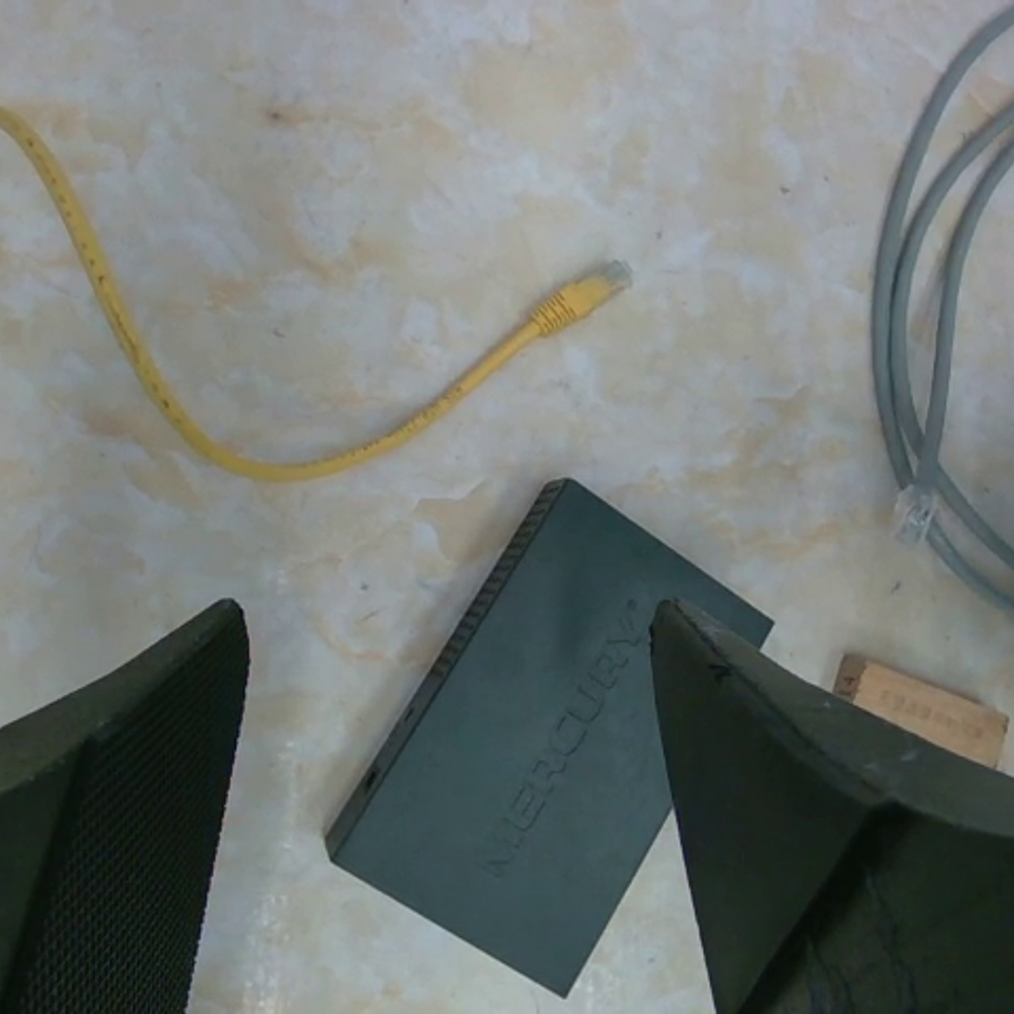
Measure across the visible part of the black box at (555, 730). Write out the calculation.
Physical size ≈ 15.6 cm
Edge pixels: (441, 923), (664, 547)
Size in the image = √((664 − 441)² + (923 − 547)²) = 437 px
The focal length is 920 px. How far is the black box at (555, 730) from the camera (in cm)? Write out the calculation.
Distance from the camera = focal length × physical size ÷ size in the image = 920 × 15.6 ÷ 437 = 32.8 cm
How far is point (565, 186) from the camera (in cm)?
36.8
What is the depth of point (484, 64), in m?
0.364
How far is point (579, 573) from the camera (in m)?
0.333
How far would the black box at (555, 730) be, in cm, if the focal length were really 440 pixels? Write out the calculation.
Distance from the camera = focal length × physical size ÷ size in the image = 440 × 15.6 ÷ 437 = 15.7 cm
